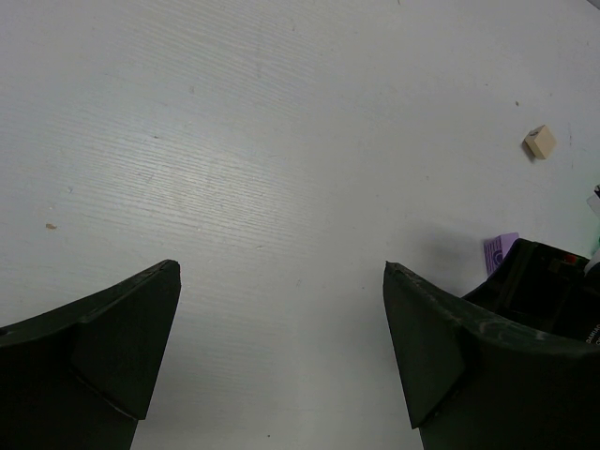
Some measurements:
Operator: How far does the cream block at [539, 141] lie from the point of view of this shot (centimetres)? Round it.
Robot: 45 centimetres or so.
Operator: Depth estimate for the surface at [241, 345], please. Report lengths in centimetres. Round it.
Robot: That's 31 centimetres.
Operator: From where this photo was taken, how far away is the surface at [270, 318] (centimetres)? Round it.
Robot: The depth is 32 centimetres.
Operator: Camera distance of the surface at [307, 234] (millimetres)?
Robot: That's 340 millimetres.
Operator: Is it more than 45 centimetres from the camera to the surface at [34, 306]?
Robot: no
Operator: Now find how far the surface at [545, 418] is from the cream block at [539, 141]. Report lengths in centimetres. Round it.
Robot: Somewhere around 50 centimetres.
